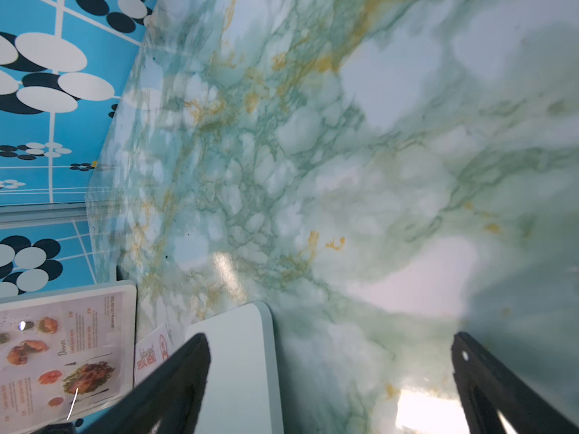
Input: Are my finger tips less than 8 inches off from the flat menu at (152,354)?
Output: No.
